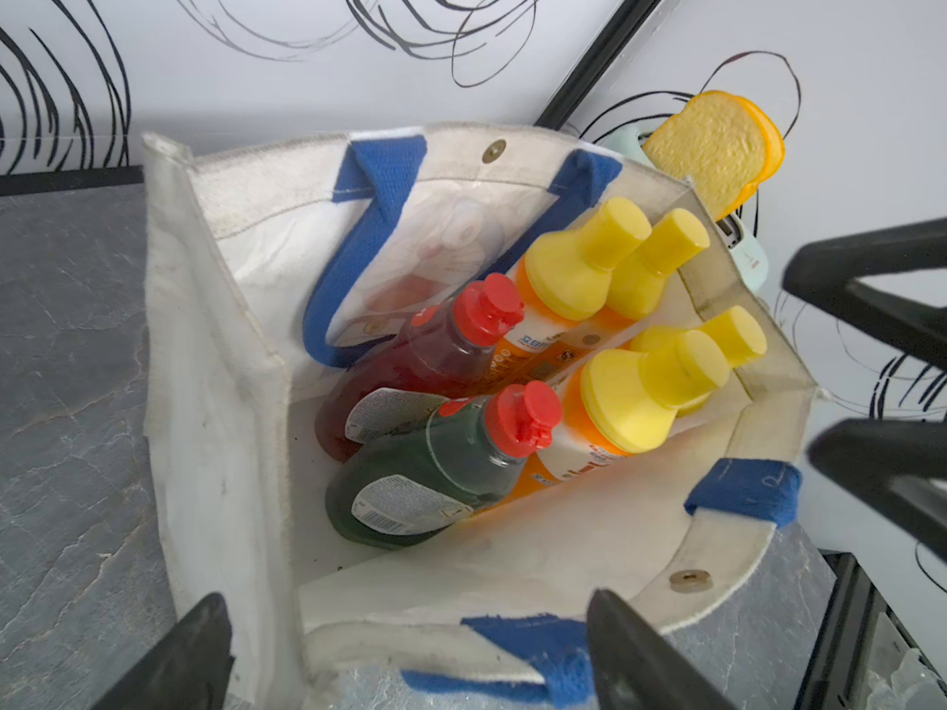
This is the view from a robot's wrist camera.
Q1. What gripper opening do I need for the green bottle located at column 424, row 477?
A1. approximately 5.8 cm

